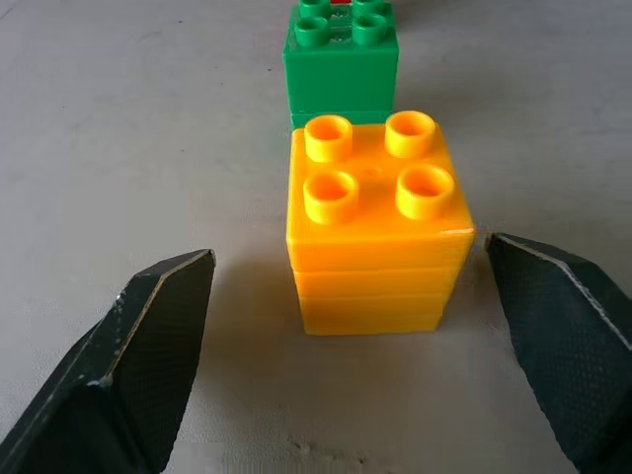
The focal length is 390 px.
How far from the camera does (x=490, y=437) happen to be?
0.080 metres

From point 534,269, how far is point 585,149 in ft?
0.238

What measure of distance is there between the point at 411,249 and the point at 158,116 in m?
0.124

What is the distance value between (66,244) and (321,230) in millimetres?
88

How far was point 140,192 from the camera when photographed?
0.416 ft

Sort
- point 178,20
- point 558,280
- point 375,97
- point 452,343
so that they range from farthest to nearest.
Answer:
point 178,20
point 375,97
point 452,343
point 558,280

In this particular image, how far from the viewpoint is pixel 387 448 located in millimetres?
80

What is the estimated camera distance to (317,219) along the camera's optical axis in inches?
2.84

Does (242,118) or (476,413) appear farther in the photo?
(242,118)

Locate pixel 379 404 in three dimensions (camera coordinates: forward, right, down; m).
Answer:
(0.085, 0.014, 0.036)

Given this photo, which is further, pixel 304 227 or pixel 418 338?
pixel 418 338

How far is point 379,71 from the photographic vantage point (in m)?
0.107

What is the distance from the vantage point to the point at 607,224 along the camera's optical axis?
10.7cm

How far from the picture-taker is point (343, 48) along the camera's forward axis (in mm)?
103

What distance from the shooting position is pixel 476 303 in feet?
0.321

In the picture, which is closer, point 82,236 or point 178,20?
point 82,236

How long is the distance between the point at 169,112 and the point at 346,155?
0.101m

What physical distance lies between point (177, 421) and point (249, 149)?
92mm

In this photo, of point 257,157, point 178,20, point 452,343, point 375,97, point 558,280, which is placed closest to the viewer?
point 558,280

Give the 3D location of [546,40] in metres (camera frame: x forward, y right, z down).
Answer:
(0.168, 0.101, -0.087)

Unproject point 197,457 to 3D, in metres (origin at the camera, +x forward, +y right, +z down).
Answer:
(0.079, -0.025, 0.045)

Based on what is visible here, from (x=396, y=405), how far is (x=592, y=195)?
86 millimetres

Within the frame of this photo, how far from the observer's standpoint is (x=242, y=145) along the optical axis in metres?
0.137
